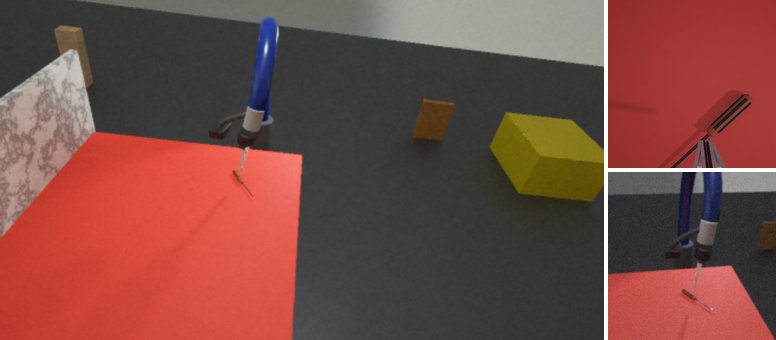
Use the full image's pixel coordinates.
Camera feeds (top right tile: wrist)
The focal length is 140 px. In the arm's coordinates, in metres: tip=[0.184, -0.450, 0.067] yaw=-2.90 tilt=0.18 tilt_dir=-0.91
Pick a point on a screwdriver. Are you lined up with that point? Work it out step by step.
Screwdriver: pixel (723, 121)
Spot straight below the gripper: (705, 125)
Gap right in the picture: about 0.019 m
Gap up in the picture: about 0.011 m
Picture right, in the arm's axes = (cos(yaw), sin(yaw)) = (cos(-2.90), sin(-2.90)) = (-0.971, -0.239)
Picture up, in the arm's axes = (-sin(yaw), cos(yaw)) = (0.239, -0.971)
Move = gap right * picture right + gap up * picture up = 0.019 * (-0.971, -0.239) + 0.011 * (0.239, -0.971) = (-0.016, -0.015) m
Goal = tip + move = (0.184, -0.450) + (-0.016, -0.015) = (0.168, -0.465) m
Distance to move = sqrt((-0.016)^2 + (-0.015)^2) = 0.022 m
Lined up (within 0.02 m)? 0.022 >= 0.02, so no
